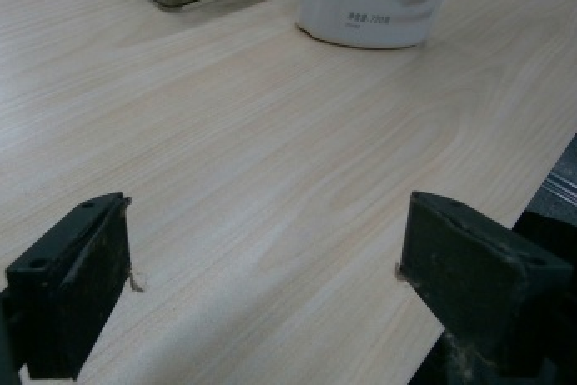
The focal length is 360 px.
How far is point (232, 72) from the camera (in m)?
0.238
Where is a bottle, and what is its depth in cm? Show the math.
Pixel: (362, 15)
Endpoints: (299, 16), (434, 16)
Apparent span = 434 − 299 = 135 px
Actual span ≈ 9.7 cm
Depth = focal length × actual span / apparent span = 360 × 9.7 / 135 = 25.9 cm
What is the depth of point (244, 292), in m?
0.146
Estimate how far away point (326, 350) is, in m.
0.135
